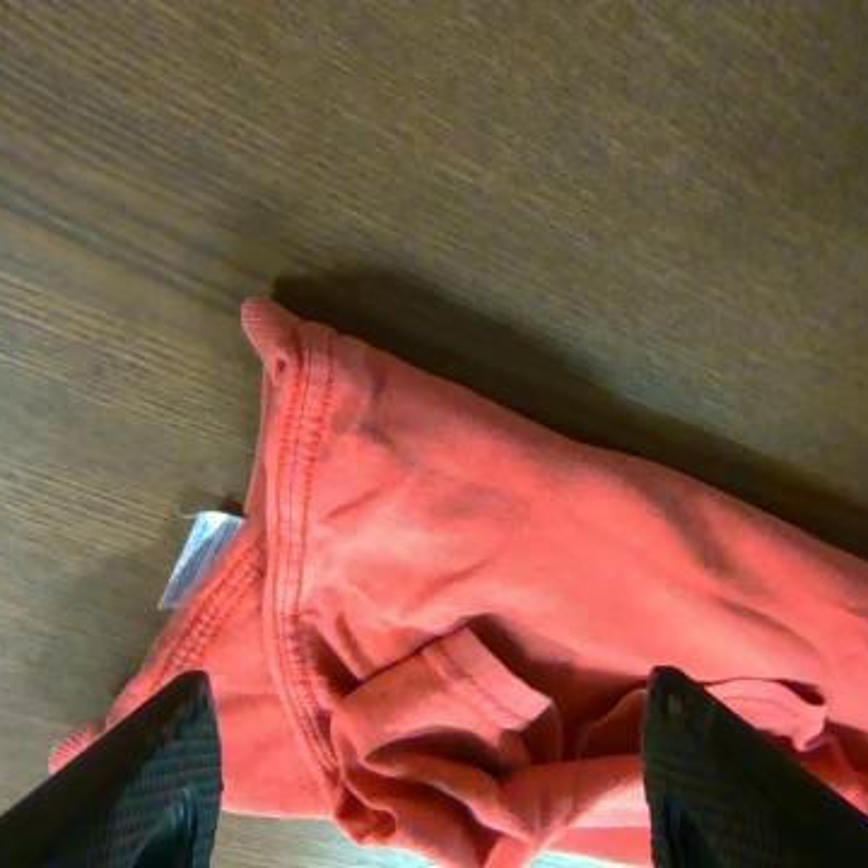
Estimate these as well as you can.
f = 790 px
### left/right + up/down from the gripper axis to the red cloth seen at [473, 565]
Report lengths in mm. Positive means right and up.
+10, -52

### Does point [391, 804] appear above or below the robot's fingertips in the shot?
below

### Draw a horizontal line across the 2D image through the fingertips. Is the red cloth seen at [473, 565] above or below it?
above

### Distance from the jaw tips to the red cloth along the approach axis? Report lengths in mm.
104

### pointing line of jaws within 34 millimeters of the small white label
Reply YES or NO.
NO

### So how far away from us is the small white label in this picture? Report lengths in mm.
221

